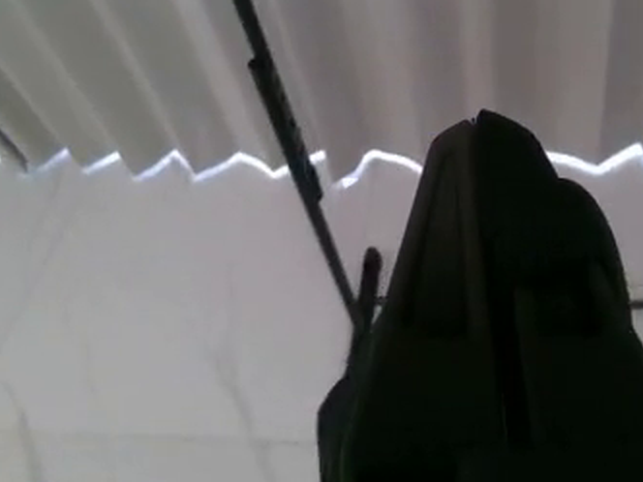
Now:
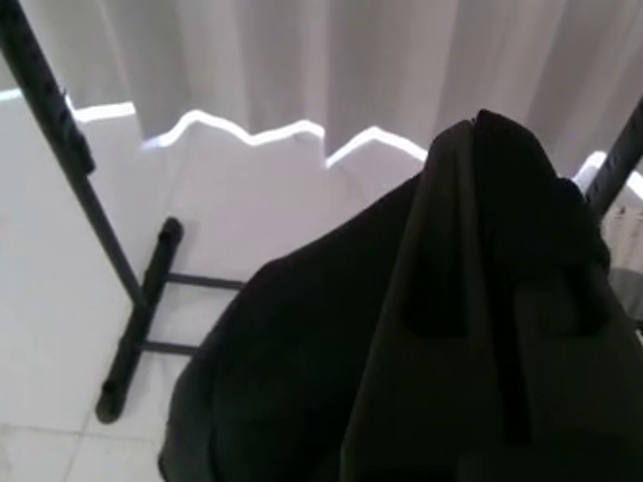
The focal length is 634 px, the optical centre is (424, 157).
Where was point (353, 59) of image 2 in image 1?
[513, 78]
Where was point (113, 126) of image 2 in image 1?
hidden
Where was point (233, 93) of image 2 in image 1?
[406, 131]
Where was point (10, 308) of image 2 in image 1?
[250, 340]
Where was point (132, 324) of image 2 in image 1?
[354, 343]
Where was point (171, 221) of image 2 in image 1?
[371, 251]
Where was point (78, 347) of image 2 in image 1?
[311, 369]
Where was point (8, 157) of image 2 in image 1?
[226, 213]
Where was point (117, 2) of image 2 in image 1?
[302, 63]
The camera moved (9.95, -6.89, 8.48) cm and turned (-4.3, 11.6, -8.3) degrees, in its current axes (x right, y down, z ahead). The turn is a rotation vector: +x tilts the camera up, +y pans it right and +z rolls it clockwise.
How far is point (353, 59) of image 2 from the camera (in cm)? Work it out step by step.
Same point in image 1: (513, 78)
Lens distortion: small
Without the rotation = (513, 78) rotated by (4.3, -11.6, 8.3) degrees = (399, 35)
Shift in x = 399 - 353 = 46 px
Pixels from centre = 399 - 424 = -25 px
Depth = (focal length * move right - pixels from centre * move ahead) / shift = (634 * 9.95 - (-25) * 8.48) / 46 = (6308.3 - (-212)) / 46 = 6520.3 / 46 = 141.7 cm
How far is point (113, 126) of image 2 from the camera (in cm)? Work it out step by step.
Same point in image 1: hidden, so can't triangulate
Depth ~ 146.3 cm
